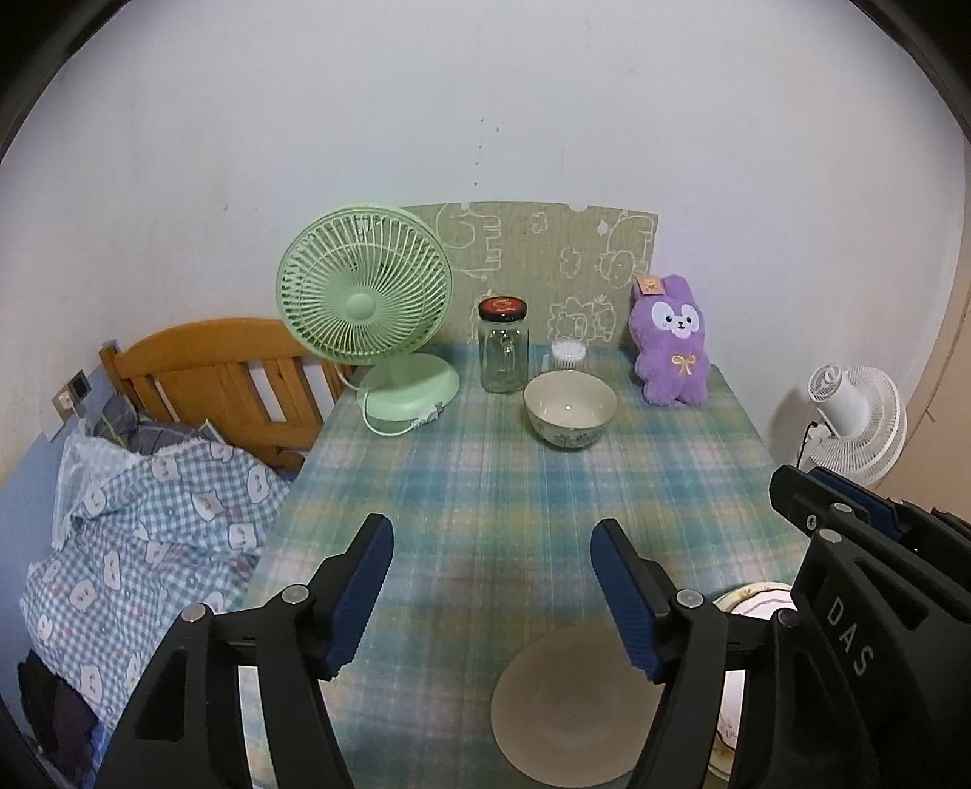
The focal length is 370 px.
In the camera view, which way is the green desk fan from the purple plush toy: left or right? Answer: Left.
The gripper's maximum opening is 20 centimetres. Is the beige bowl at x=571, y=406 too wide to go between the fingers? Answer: Nope.
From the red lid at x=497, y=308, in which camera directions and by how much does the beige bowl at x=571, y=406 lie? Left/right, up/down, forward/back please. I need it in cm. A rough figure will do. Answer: Right by 10 centimetres / down by 14 centimetres / back by 1 centimetre.
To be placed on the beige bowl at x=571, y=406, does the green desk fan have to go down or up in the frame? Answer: Down.
